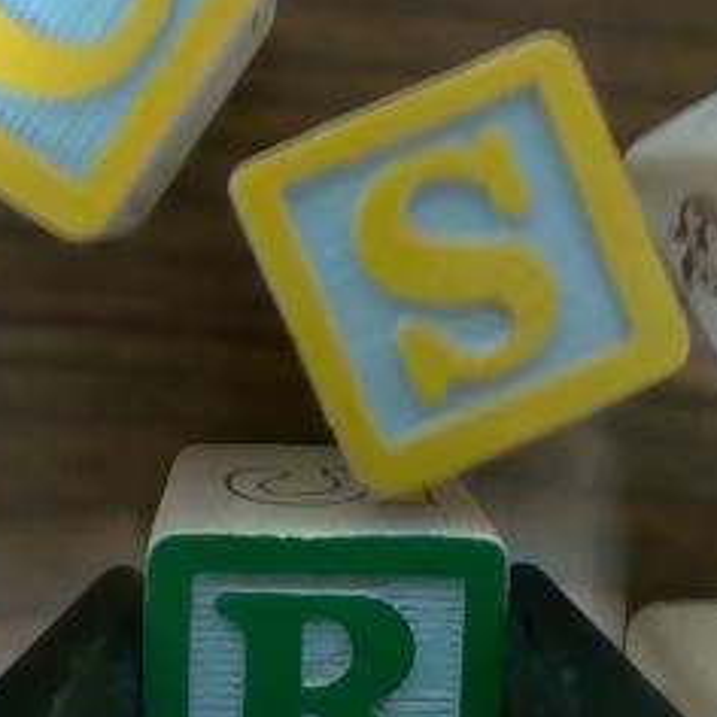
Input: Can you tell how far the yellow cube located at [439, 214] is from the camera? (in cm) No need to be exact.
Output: ~8 cm
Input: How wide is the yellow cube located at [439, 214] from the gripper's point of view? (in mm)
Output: ~30 mm
